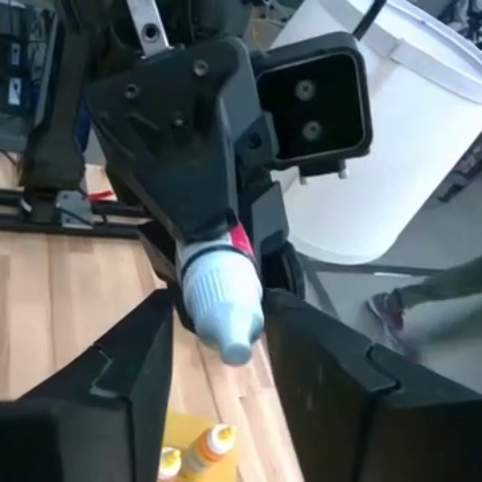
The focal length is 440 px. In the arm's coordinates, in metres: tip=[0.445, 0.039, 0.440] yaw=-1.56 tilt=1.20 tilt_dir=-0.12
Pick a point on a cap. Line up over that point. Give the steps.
Cap: pixel (224, 311)
Where the gripper would land: (228, 311)
Offset right in the picture ≈ -0.008 m
Offset up in the picture ≈ -0.014 m
Picture right, in the arm's axes = (cos(yaw), sin(yaw)) = (cos(-1.56), sin(-1.56)) = (0.011, -1.000)
Picture up, in the arm's axes = (-sin(yaw), cos(yaw)) = (1.000, 0.011)
Move = offset right × picture right + offset up × picture up = -0.008 × (0.011, -1.000) + (-0.014) × (1.000, 0.011) = (-0.014, 0.008) m
Target = tip + move = (0.445, 0.039) + (-0.014, 0.008) = (0.431, 0.047) m
Distance to move = √((-0.014)² + 0.008²) = 0.016 m
Lined up before moving (within 0.02 m)? 0.016 < 0.02, so yes
